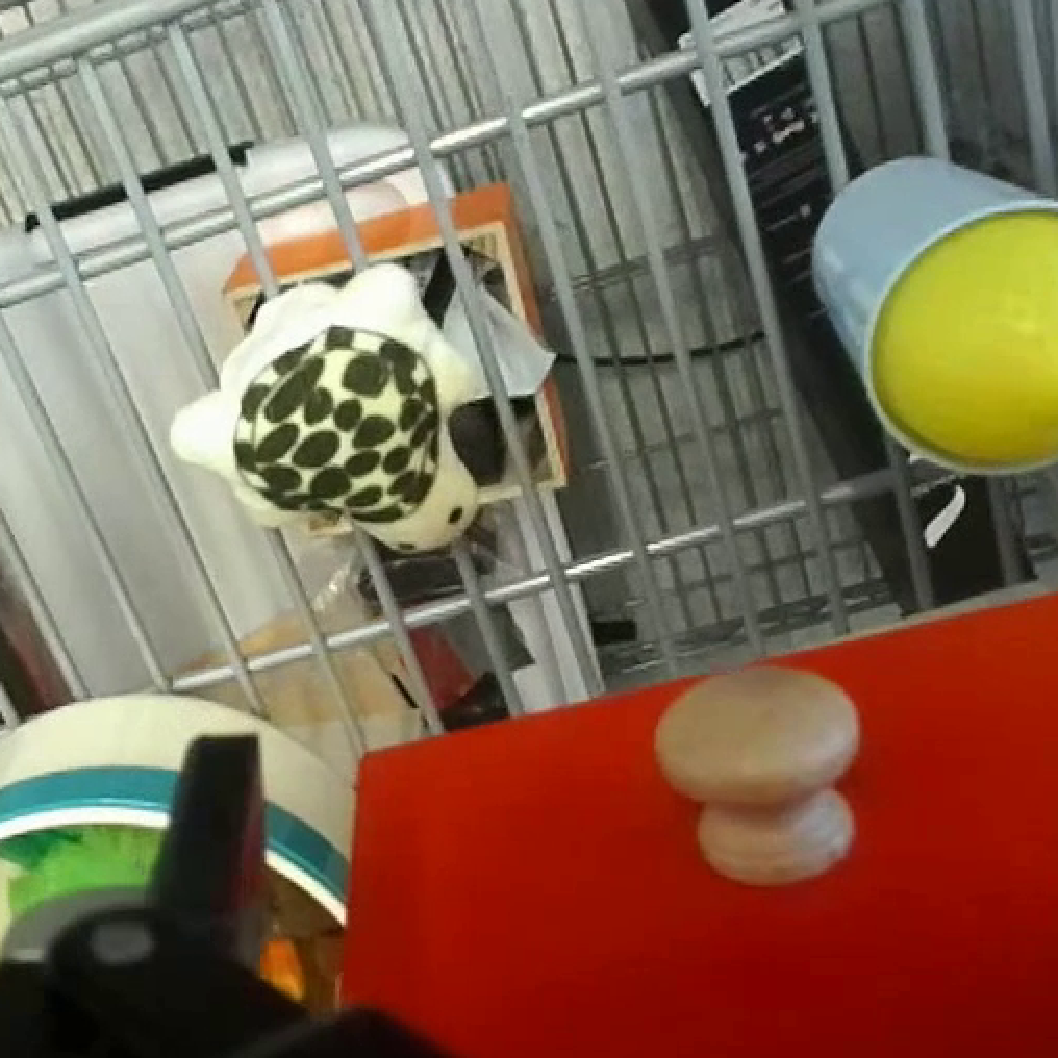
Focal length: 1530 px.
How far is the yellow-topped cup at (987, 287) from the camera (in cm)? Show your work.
Actual size ≈ 4.6 cm
Opposite edges: (931, 456), (1020, 190)
Size in the image = √((1020 - 931)² + (456 - 190)²) = 280 px
Distance = focal length × actual size / size in the image = 1530 × 4.6 / 280 = 25.1 cm
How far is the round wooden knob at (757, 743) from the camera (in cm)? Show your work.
Actual size ≈ 2.7 cm
Opposite edges: (757, 667), (757, 882)
Size in the image = 882 - 667 = 215 px
Distance = focal length × actual size / size in the image = 1530 × 2.7 / 215 = 19.2 cm
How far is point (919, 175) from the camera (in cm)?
29.4
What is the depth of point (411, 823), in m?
0.219
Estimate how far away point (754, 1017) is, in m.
0.165
